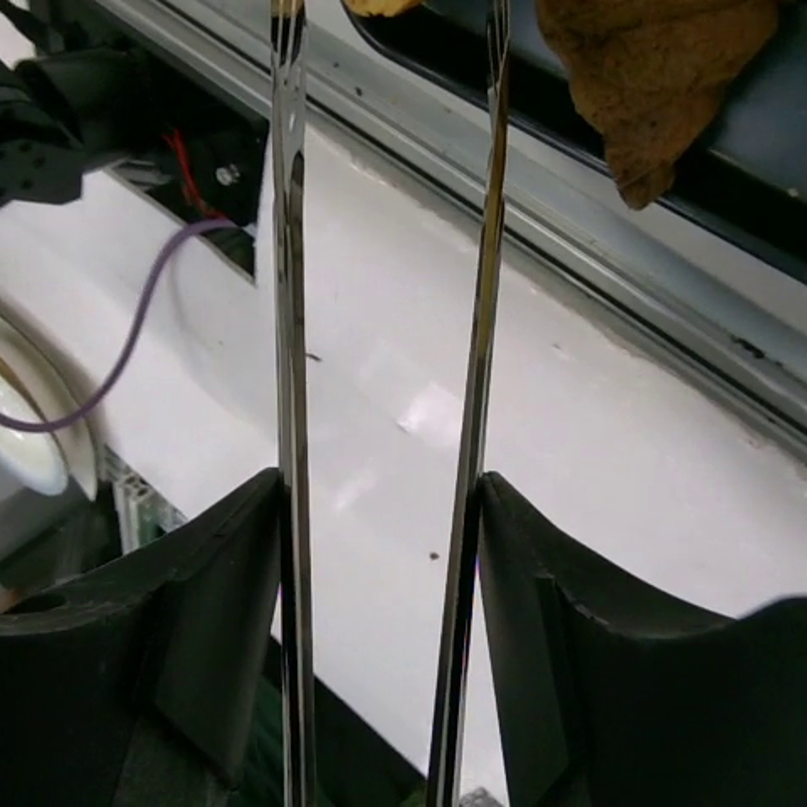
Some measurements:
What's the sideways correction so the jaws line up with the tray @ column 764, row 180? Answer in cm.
I need to move sideways to line up with the tray @ column 764, row 180, and the move is 12.9 cm to the right.
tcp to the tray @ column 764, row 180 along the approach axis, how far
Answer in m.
In the pointing direction, the distance still to close between the jaws and the tray @ column 764, row 180 is 0.123 m.
